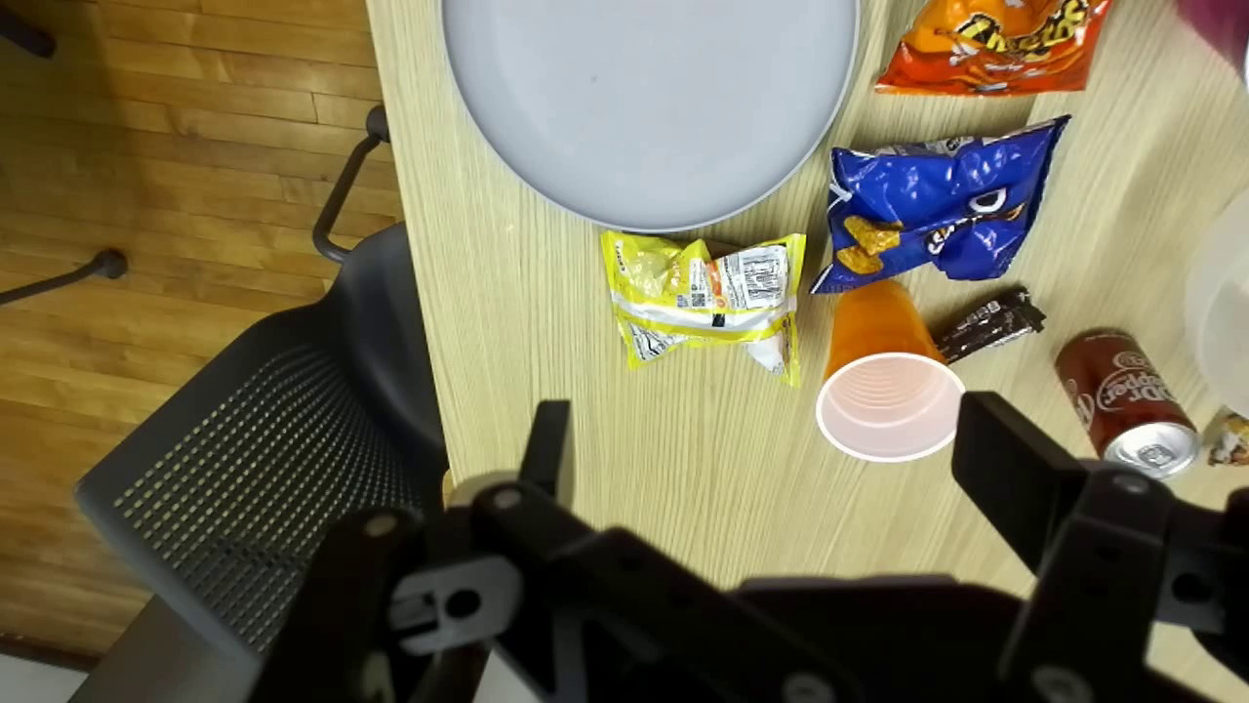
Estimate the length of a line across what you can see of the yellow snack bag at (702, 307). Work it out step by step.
Physical size ≈ 13.7 cm
Edge pixels: (613, 306), (795, 309)
Apparent size = √((795 − 613)² + (309 − 306)²) = 182 px
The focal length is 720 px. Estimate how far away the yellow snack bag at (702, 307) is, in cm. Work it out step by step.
Distance from the camera = focal length × physical size / apparent size = 720 × 13.7 / 182 = 54.2 cm
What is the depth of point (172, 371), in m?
2.11
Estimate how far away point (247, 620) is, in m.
0.84
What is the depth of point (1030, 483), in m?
0.13
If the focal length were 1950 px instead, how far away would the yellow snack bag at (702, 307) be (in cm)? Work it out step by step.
Distance from the camera = focal length × physical size / apparent size = 1950 × 13.7 / 182 = 146.8 cm
